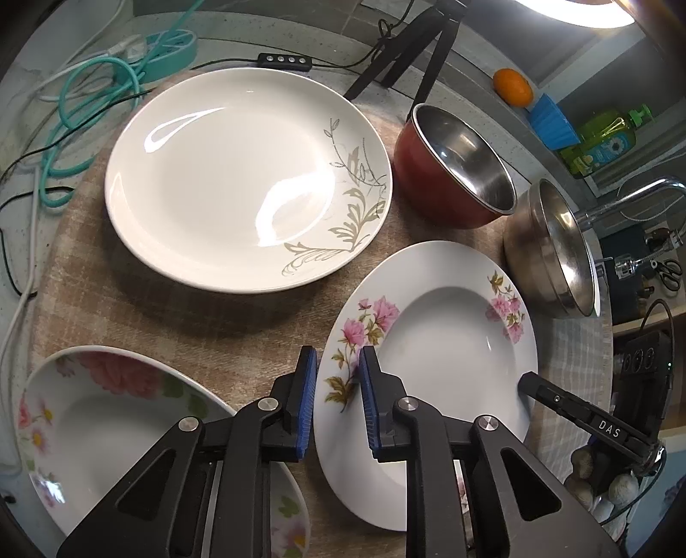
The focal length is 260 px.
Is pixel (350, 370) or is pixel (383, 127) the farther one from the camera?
pixel (383, 127)
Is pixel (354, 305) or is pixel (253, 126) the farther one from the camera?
pixel (253, 126)
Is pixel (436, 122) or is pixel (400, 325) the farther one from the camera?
pixel (436, 122)
